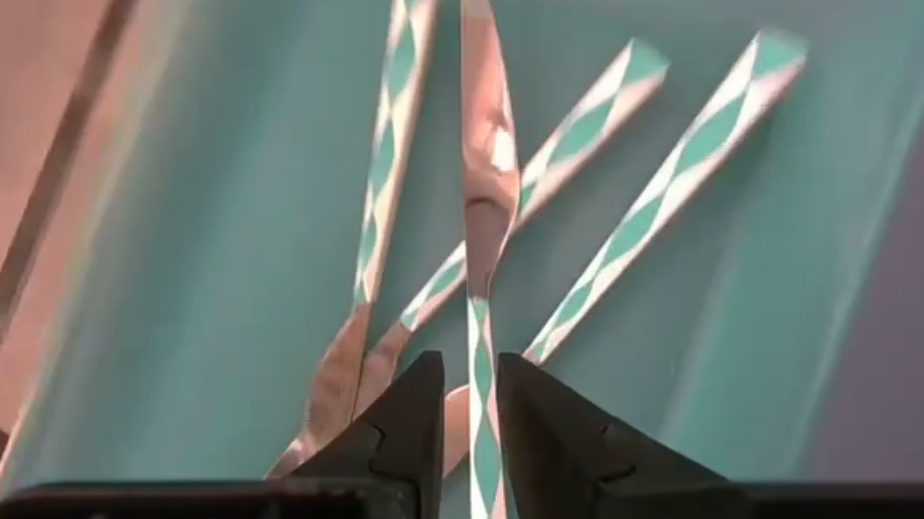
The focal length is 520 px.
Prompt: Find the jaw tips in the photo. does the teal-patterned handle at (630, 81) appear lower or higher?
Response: higher

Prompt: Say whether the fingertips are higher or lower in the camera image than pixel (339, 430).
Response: higher

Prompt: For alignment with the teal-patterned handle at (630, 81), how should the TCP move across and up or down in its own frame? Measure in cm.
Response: 5.5 to the right and 6.0 up

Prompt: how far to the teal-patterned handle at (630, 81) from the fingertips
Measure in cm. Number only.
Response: 11.3

